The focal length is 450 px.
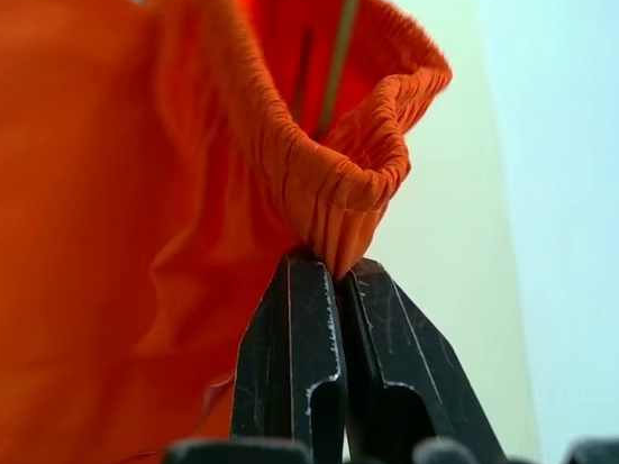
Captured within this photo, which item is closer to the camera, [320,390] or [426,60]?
[320,390]

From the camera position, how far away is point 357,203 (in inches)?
2.94

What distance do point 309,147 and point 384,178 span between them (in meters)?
0.01

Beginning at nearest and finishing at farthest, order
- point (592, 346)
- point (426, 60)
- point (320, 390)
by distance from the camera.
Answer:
point (320, 390) → point (426, 60) → point (592, 346)

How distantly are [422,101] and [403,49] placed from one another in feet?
0.06

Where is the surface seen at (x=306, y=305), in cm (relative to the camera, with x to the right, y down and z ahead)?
(-0.1, 1.1, 6.8)

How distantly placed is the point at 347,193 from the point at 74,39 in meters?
0.19

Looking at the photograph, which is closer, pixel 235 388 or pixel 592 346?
pixel 235 388

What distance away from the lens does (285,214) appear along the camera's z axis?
0.08m

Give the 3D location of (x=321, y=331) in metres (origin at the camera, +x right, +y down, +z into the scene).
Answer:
(0.002, 0.015, 0.064)

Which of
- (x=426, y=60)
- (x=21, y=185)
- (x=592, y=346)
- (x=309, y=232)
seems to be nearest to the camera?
(x=309, y=232)

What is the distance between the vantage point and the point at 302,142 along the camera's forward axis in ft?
0.25

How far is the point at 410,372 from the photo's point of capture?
6.1cm

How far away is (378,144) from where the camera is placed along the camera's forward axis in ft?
0.28

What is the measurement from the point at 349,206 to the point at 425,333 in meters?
0.02

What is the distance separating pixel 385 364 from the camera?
6.1cm

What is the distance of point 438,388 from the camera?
0.196 feet

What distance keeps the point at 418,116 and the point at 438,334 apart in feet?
0.23

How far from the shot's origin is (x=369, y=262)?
0.08m

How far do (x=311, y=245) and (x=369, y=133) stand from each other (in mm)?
27

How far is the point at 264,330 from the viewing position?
6.6cm

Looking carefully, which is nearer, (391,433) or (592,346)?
(391,433)

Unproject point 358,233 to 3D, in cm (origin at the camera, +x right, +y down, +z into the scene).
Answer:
(0.8, 0.0, 7.7)
